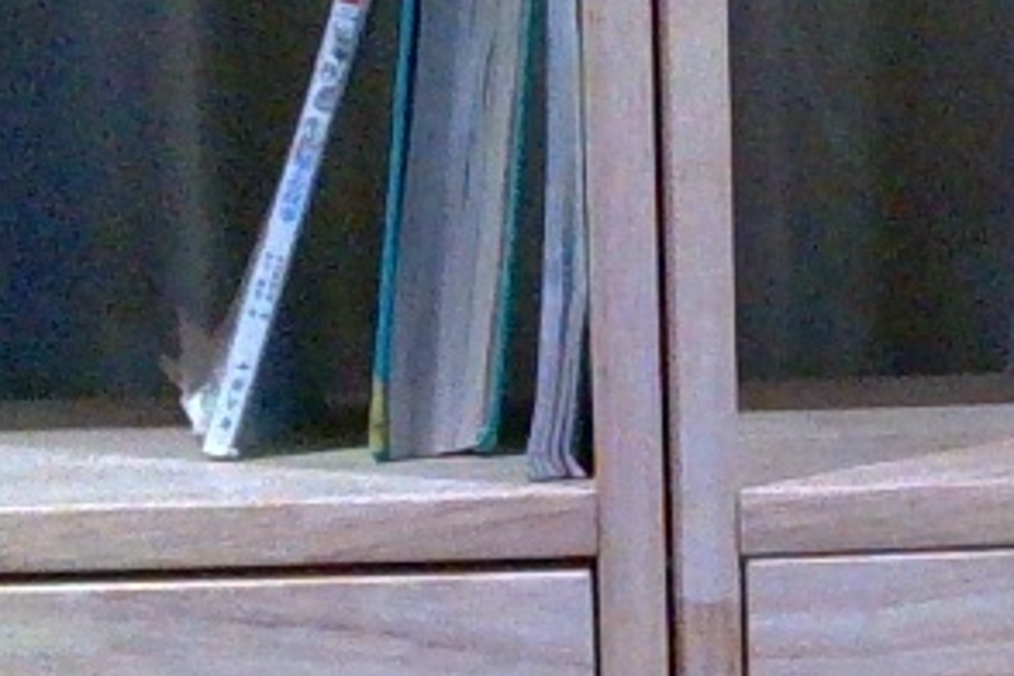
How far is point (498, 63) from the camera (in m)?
0.42
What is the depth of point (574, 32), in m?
0.36
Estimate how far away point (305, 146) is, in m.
0.44
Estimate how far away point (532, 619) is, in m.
0.35
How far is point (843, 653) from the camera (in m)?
0.37
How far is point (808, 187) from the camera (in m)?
0.82
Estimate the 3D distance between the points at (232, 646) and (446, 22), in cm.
19.9
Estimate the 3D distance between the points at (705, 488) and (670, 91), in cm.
10.7
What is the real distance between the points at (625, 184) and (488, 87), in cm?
9.0
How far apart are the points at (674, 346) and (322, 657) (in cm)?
12.6
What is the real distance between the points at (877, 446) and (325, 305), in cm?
18.1
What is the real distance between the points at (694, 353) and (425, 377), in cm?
10.5
